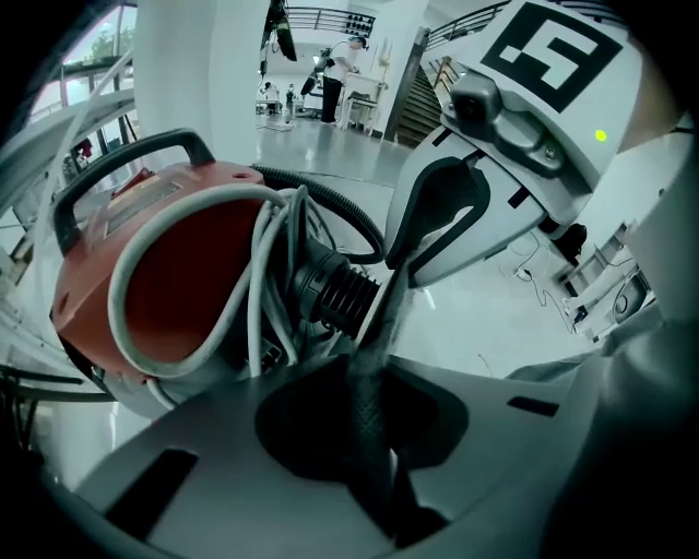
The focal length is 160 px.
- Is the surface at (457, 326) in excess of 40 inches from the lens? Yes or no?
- no
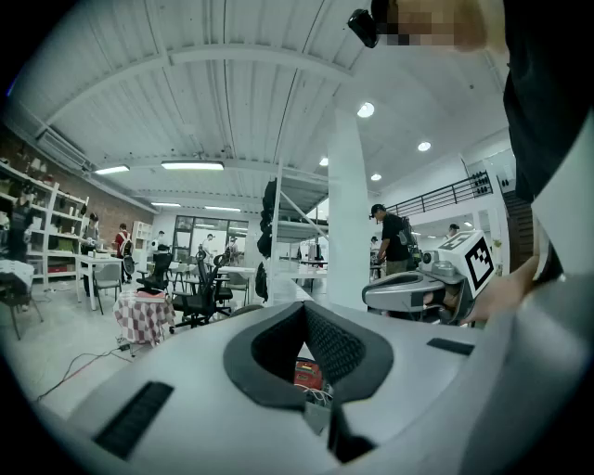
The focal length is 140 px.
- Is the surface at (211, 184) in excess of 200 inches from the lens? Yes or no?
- no
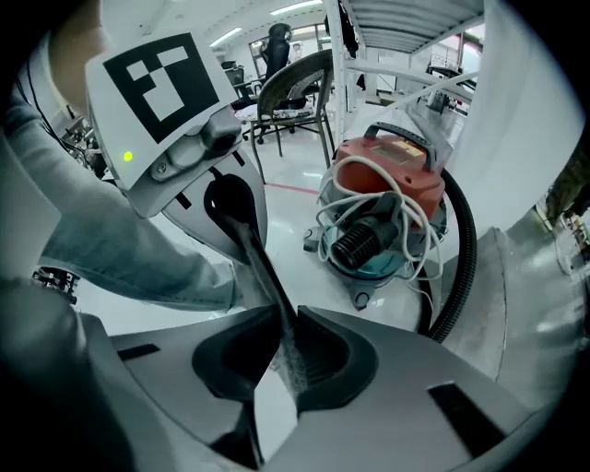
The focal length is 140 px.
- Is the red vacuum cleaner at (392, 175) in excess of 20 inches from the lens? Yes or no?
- no
